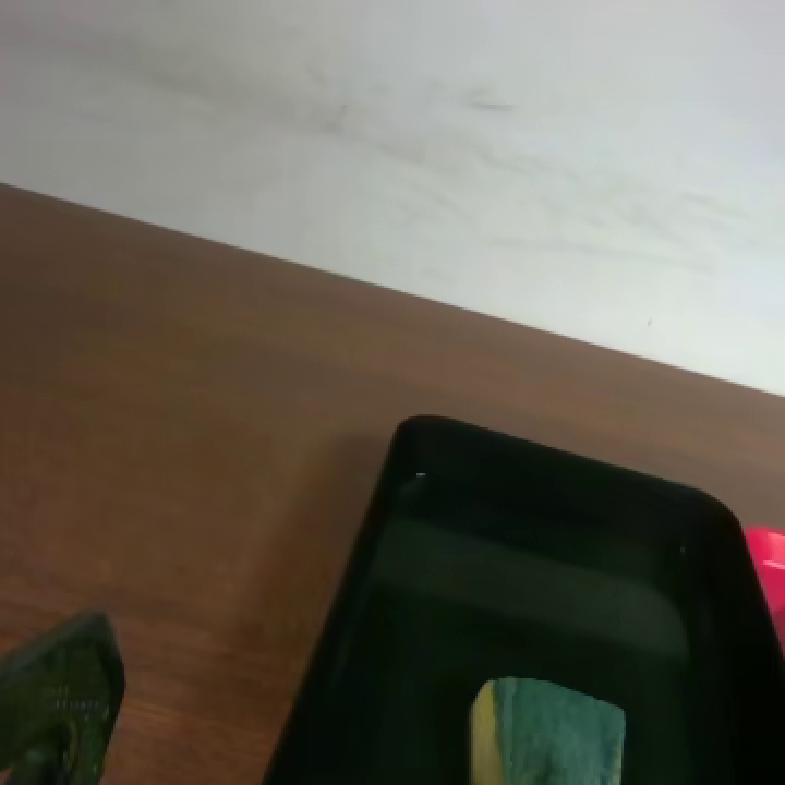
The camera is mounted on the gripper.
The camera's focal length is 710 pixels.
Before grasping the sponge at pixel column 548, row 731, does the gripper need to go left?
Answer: No
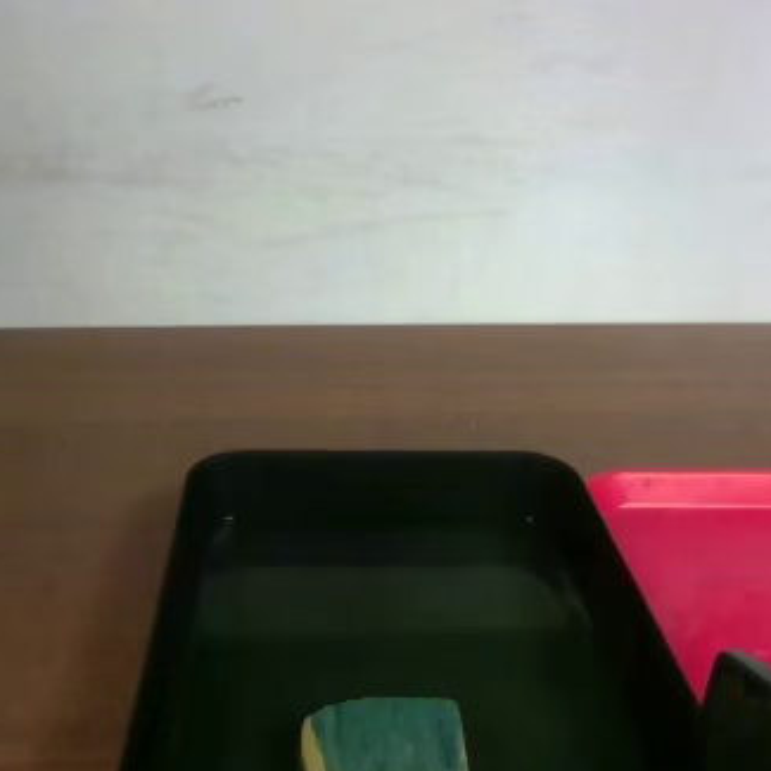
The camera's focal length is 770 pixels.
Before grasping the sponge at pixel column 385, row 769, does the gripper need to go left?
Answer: No
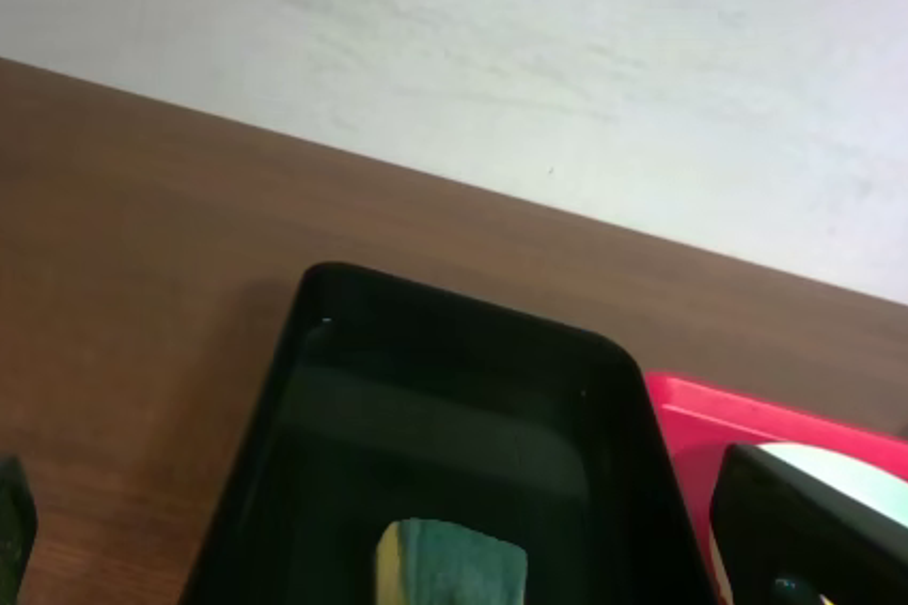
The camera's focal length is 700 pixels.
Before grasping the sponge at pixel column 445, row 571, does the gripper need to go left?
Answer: No
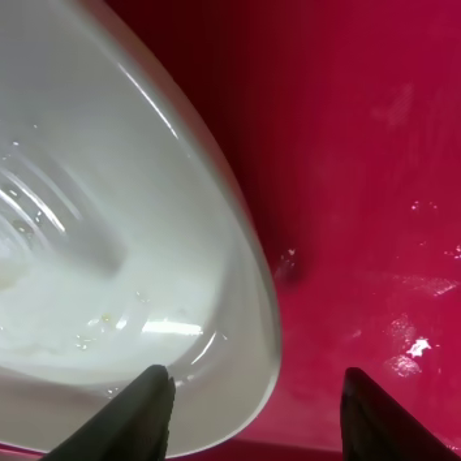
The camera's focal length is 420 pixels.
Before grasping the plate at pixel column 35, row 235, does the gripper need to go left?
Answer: Yes
